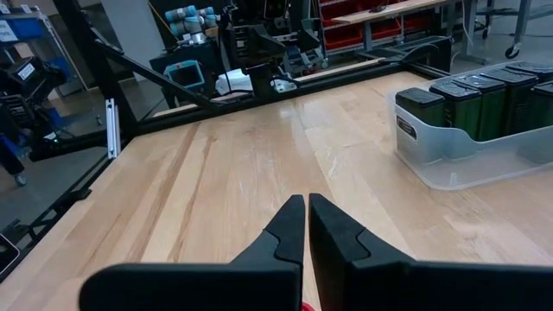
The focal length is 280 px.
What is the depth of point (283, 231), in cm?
7.3
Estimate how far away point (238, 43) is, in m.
0.491
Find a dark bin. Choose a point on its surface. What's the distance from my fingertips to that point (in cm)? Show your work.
Where the fingertips would meet: at (305, 205), depth ≈ 10.9 cm
Dark bin: at (417, 100), depth ≈ 32.6 cm
Ahead = object depth - fingertip depth = 32.6 - 10.9 = 21.7 cm
Right of the fingertips ≈ 15.3 cm
Down from the fingertips ≈ -8.5 cm
Total distance = √(ahead² + right² + down²) = √(21.7² + 15.3² + (-8.5)²) = 27.9 cm
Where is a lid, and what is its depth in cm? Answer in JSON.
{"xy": [513, 77], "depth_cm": 32.2}
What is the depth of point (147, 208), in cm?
41.3
